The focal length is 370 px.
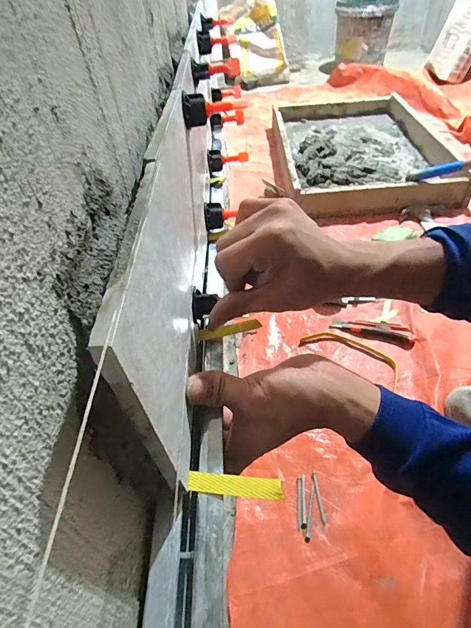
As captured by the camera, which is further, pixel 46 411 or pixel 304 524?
pixel 304 524

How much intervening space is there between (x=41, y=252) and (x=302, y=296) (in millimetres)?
190

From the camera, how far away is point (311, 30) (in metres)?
2.252

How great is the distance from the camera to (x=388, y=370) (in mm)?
733

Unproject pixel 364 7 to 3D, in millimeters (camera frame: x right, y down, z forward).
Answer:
(681, -1609, 1926)

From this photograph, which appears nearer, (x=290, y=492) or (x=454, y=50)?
(x=290, y=492)

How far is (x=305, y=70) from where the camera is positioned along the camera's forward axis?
2.260 m

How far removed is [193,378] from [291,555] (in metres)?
0.422

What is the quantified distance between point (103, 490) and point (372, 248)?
10.04 inches

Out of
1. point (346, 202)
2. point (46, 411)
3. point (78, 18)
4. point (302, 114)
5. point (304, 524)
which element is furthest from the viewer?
point (302, 114)

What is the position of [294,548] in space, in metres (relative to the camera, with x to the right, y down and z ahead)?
(0.086, 0.342, 0.534)

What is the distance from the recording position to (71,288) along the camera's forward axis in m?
0.153

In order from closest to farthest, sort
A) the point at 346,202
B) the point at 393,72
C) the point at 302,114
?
the point at 346,202
the point at 302,114
the point at 393,72

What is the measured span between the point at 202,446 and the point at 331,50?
2851 millimetres

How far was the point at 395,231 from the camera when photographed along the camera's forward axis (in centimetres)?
96.1

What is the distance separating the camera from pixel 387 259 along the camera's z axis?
0.290 metres

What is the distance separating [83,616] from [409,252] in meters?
0.300

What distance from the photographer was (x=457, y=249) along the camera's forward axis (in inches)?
11.62

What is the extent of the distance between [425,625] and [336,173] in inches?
46.00

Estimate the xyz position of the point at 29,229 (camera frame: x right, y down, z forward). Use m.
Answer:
(-0.072, -0.029, 0.129)

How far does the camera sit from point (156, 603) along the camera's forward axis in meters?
0.197

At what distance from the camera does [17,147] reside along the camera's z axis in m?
0.126

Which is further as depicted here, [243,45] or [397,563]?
[243,45]
